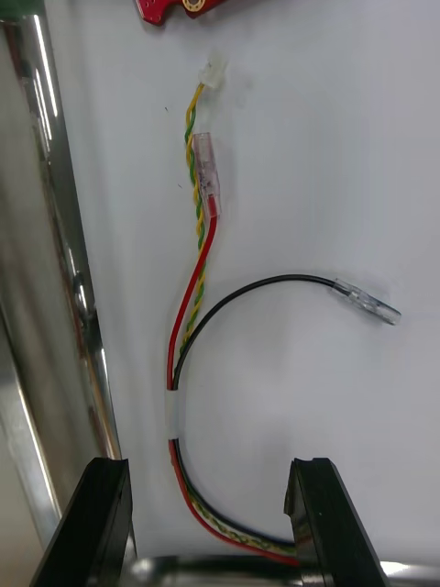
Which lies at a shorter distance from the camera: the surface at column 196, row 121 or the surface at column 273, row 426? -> the surface at column 196, row 121
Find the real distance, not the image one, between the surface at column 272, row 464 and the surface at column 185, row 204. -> around 10.4 cm
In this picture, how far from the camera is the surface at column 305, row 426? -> around 13.3 cm
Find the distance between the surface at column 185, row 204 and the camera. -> around 11.2 cm
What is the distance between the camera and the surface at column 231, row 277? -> around 11.8 cm
